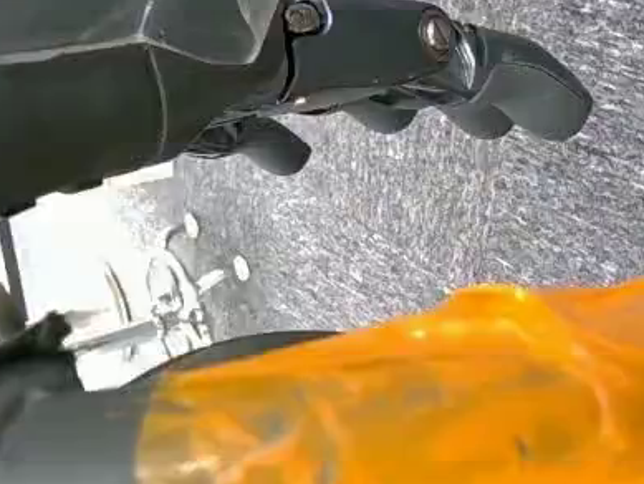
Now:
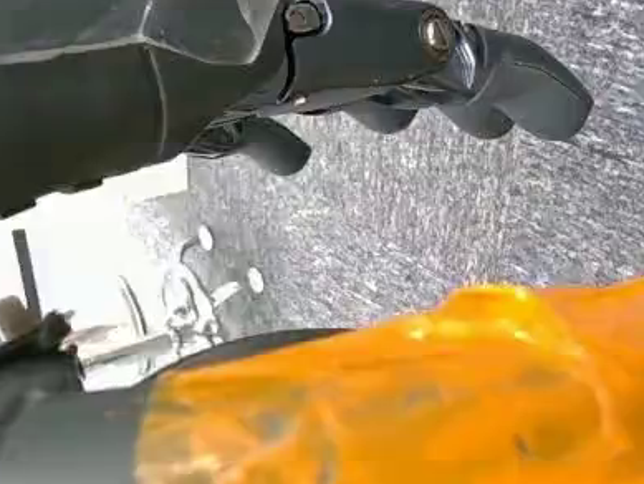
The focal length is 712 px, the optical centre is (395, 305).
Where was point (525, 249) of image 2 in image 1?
[510, 243]
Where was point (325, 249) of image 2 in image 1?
[311, 238]
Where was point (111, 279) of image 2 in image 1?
[96, 264]
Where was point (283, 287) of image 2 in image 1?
[269, 276]
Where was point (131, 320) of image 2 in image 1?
[115, 306]
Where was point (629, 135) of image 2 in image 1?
[615, 132]
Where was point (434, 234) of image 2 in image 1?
[420, 226]
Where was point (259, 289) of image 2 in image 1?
[244, 277]
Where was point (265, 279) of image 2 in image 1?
[251, 267]
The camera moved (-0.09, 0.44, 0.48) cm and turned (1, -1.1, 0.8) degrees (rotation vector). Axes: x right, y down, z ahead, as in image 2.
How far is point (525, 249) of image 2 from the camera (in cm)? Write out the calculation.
In image 1: (510, 243)
Lens distortion: small
With the camera's turn undone = (510, 243) rotated by (-1, 1.1, -0.8) degrees = (523, 254)
Parallax in y = 254 - 249 = 5 px, too small to triangulate
Depth ≈ 79.4 cm
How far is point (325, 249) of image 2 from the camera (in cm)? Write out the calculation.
In image 1: (311, 238)
Lens distortion: small
With the camera's turn undone = (311, 238) rotated by (-1, 1.1, -0.8) degrees = (324, 252)
Parallax in y = 252 - 249 = 3 px, too small to triangulate
Depth ≈ 111.2 cm
